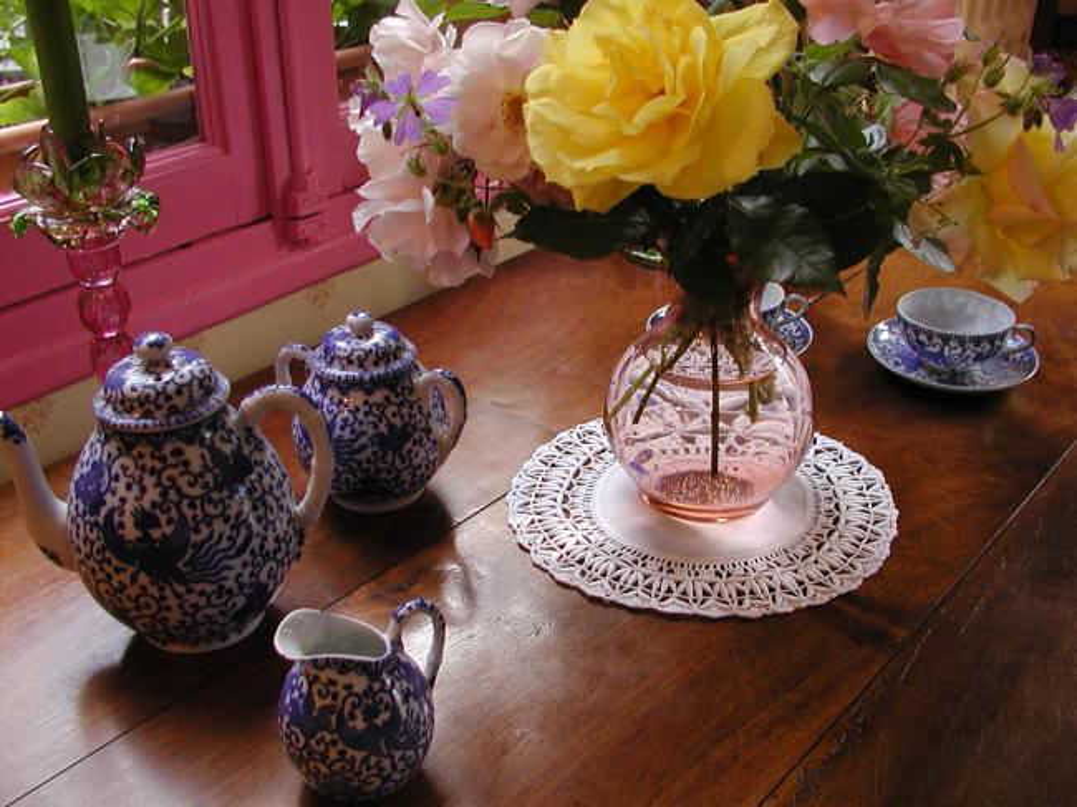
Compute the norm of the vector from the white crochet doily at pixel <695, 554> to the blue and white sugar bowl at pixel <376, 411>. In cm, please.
22.8 centimeters
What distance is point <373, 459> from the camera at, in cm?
120.5 centimeters
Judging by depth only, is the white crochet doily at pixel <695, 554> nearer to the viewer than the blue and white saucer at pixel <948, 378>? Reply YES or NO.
YES
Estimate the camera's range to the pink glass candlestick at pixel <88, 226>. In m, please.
1.210 meters
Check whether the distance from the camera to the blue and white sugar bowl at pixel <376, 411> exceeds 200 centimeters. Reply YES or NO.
NO
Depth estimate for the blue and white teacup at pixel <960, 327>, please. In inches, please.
58.6 inches
